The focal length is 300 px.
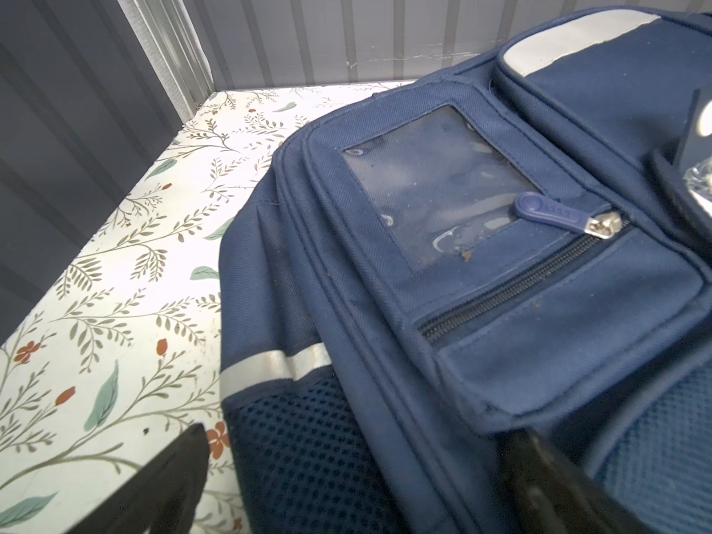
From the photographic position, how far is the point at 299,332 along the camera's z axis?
11.9cm

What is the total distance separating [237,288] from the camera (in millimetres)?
133

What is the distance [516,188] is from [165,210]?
249 mm

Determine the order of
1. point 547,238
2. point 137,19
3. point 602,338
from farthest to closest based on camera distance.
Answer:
point 137,19
point 547,238
point 602,338

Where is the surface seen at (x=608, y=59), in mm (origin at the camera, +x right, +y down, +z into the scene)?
(155, -119, 184)

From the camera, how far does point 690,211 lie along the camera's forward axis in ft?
0.40

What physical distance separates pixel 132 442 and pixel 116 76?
0.34 meters

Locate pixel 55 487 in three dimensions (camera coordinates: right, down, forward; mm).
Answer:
(-134, 92, 132)

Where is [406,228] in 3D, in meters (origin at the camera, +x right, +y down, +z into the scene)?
(0.023, -0.017, 0.139)

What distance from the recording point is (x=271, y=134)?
0.952 ft

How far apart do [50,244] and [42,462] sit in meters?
0.18

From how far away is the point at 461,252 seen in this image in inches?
5.04

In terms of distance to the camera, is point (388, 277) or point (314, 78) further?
point (314, 78)

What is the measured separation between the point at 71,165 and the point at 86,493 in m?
0.26

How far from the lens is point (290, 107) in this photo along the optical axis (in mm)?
320

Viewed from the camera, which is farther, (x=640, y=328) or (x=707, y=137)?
(x=707, y=137)

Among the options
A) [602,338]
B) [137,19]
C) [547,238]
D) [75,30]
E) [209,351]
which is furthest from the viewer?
[137,19]

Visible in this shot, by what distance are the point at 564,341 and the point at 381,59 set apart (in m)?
0.37

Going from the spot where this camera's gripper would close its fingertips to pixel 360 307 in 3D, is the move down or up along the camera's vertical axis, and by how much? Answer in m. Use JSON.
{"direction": "up", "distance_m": 0.036}

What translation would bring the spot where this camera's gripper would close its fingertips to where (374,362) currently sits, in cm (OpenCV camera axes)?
(0.8, -2.0, 0.9)

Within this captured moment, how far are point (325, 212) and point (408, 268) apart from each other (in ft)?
0.16

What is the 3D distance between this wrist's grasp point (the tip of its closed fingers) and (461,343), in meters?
0.05

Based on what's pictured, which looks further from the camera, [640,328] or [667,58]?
[667,58]

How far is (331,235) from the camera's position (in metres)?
0.14

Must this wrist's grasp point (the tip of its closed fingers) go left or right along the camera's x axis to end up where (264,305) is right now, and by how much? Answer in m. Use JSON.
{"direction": "left", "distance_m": 0.038}

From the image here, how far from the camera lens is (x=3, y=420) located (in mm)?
152

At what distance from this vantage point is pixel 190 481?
87mm
